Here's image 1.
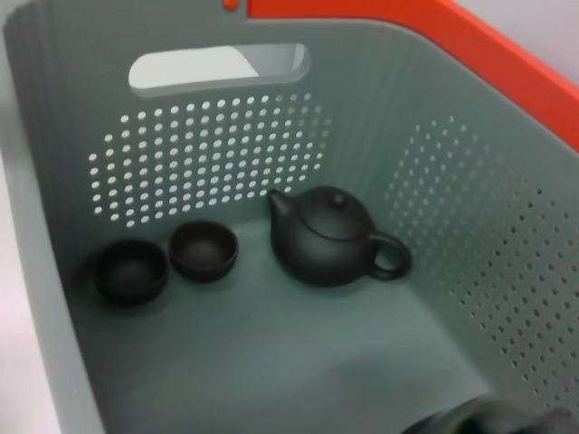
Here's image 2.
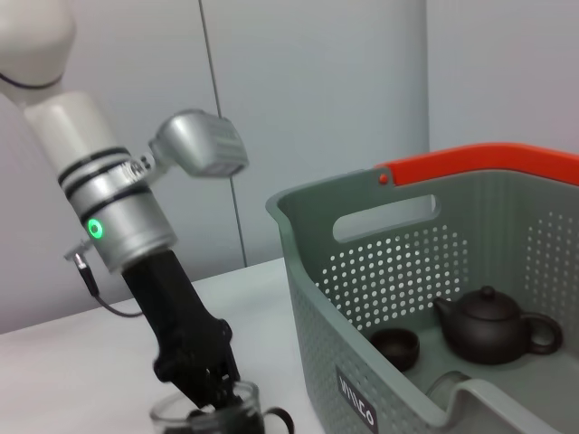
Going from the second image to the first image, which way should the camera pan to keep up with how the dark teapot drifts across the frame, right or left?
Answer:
Left
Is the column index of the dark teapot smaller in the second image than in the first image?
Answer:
No
